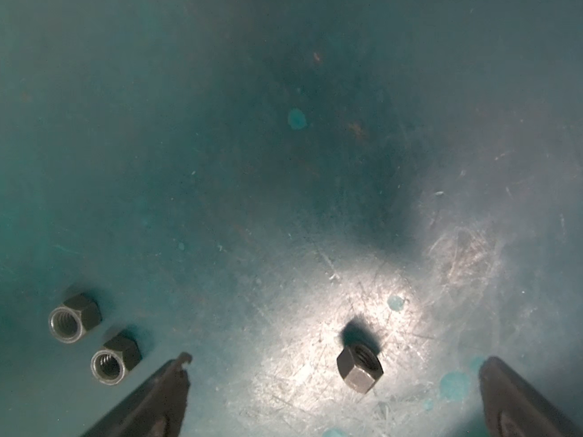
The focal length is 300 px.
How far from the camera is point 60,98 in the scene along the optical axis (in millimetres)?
178

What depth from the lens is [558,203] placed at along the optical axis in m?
0.128

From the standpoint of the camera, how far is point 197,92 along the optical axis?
0.160m

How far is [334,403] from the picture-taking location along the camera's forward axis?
0.571ft

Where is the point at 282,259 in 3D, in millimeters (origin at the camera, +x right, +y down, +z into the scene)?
(-3, 20, 165)

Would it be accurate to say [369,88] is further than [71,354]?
No

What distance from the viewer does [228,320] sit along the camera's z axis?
0.589 feet

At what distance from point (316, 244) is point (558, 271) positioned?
0.395 feet

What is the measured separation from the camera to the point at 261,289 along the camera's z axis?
6.75 inches

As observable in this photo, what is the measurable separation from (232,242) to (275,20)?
108 mm

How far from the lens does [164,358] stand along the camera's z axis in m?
0.194

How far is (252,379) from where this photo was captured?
183 mm

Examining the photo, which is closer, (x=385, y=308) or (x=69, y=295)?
(x=385, y=308)

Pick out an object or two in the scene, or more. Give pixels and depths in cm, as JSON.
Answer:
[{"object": "small black nut", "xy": [358, 368], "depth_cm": 14.4}]

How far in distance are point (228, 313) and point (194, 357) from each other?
0.035m

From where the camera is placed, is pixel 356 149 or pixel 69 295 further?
pixel 69 295

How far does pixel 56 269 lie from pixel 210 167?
0.369 ft

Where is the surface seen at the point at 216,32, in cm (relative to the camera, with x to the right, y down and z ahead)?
(-3.6, -8.6, 15.2)
